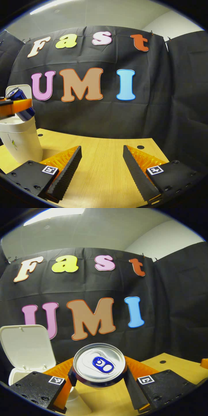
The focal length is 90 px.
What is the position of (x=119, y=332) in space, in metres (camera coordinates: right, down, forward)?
(0.117, 0.175, 0.652)

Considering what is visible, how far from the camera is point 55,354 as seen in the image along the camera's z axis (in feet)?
1.681

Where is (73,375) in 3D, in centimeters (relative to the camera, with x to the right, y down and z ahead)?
(-3.5, 8.5, 7.8)

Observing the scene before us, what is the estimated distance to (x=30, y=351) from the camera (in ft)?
0.635

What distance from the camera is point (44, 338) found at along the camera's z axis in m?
0.232

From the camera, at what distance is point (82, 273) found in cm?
65.0

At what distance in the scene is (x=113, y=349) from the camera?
111mm

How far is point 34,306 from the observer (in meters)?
0.505

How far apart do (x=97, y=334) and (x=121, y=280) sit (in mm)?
522

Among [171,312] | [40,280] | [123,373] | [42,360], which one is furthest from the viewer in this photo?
[171,312]

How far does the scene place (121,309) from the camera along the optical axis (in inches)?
26.64

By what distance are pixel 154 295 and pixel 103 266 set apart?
541 millimetres

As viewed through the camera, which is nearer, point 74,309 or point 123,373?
point 123,373

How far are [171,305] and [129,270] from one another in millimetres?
542

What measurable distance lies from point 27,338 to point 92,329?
17.19 inches

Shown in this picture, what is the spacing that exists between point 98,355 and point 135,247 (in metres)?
2.189

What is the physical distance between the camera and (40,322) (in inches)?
20.08

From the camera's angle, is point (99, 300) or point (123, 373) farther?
point (99, 300)

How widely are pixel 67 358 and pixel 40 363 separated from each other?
0.375 m

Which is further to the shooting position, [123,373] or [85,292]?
[85,292]

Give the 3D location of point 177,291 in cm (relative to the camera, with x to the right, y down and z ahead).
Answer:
(65.8, -21.1, 60.3)

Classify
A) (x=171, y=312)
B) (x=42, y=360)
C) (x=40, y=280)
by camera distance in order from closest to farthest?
(x=42, y=360) → (x=40, y=280) → (x=171, y=312)

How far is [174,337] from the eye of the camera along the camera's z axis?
605 millimetres
